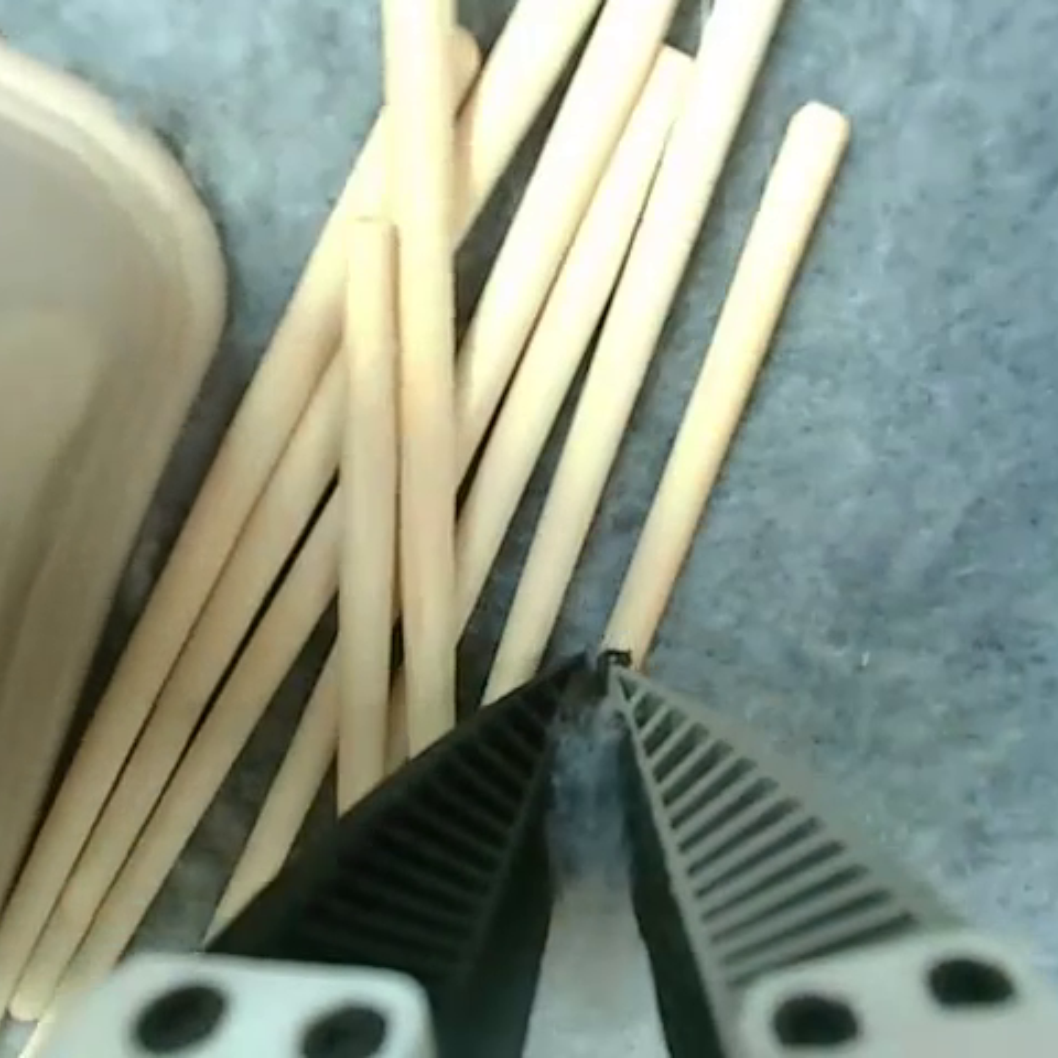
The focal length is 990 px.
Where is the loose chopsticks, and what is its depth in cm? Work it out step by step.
Position in the image: (710, 422)
Endpoints: (619, 648), (828, 107)
Span in pixels = √((828 − 619)² + (648 − 107)²) = 580 px
Actual span ≈ 6.8 cm
Distance from the camera = focal length × actual span ÷ span in pixels = 990 × 6.8 ÷ 580 = 11.6 cm
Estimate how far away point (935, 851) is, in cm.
15.2
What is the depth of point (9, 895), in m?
0.144
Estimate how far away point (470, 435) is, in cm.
11.3
